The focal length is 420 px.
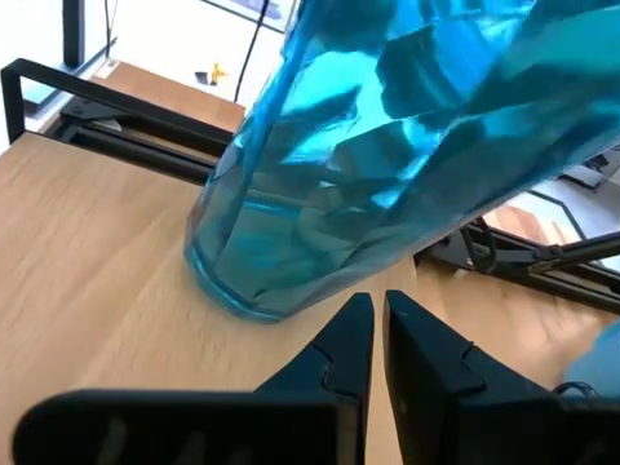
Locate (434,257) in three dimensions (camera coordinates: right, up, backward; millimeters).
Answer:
(145, -29, -476)

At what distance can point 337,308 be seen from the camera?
7.47 inches

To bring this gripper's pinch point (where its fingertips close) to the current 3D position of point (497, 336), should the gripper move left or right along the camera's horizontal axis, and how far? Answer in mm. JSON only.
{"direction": "right", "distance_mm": 187}

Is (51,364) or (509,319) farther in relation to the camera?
(509,319)

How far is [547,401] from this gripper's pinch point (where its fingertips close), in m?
0.07

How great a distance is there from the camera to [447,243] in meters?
0.48

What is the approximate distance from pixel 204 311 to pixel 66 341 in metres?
0.04

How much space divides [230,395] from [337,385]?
26 mm

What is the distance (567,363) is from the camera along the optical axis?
0.45m

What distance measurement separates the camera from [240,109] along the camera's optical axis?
1.835 feet

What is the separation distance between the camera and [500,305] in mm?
477

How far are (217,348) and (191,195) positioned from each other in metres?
0.08

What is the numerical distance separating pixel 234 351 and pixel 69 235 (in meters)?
0.08

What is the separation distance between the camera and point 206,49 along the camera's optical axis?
91.08 inches

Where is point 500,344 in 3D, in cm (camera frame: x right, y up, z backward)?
(20.4, -12.0, -43.2)

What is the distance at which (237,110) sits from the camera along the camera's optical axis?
21.72 inches

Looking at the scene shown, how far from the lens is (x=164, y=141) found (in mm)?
440

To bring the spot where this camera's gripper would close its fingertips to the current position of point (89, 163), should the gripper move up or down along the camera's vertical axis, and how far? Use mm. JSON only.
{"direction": "up", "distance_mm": 51}

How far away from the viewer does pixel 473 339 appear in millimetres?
425

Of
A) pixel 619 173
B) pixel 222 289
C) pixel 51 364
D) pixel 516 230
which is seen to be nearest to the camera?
pixel 51 364

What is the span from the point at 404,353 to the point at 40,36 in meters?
2.42

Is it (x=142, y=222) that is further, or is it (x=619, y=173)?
(x=619, y=173)

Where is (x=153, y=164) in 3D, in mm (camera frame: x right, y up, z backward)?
(-150, 65, -413)

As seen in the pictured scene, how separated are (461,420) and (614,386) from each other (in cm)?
40.7

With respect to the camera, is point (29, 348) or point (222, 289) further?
point (222, 289)

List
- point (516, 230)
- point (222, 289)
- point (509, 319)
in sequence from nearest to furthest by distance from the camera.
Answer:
point (222, 289)
point (509, 319)
point (516, 230)

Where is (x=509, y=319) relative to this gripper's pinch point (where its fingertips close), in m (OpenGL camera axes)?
(0.213, -0.081, -0.357)
